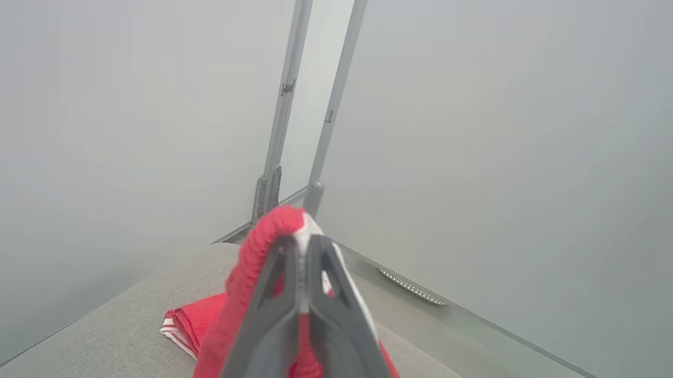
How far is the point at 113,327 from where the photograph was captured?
0.446m

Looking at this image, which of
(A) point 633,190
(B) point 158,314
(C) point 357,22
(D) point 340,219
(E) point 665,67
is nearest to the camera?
(B) point 158,314

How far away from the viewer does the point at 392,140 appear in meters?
0.870

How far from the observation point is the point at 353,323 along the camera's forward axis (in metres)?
0.073

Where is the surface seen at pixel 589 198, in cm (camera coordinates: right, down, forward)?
(44.3, 1.7, 71.8)

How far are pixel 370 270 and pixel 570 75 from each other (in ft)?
1.919

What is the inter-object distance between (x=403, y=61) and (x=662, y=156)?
46.5cm

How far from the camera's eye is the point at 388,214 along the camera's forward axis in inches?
36.24

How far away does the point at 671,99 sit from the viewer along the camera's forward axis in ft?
2.071

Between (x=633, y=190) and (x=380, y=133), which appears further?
(x=380, y=133)

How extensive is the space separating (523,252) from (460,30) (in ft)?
1.437

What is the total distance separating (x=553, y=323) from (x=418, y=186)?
0.396 m

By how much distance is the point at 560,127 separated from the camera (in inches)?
27.76

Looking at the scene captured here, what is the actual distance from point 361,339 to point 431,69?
0.787 m

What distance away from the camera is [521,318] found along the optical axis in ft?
2.771

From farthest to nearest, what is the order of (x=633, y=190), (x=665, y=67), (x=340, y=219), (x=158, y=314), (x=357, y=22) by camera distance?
1. (x=340, y=219)
2. (x=357, y=22)
3. (x=633, y=190)
4. (x=665, y=67)
5. (x=158, y=314)

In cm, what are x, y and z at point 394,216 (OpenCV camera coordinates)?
(13.1, 6.5, 91.3)

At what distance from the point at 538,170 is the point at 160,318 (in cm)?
67.2

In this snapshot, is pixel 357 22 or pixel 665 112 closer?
pixel 665 112

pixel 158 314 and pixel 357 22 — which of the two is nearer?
pixel 158 314

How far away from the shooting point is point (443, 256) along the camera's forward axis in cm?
88.2

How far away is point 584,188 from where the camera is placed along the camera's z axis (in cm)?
71.8

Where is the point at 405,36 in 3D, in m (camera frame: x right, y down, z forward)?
(0.131, -0.295, 0.800)
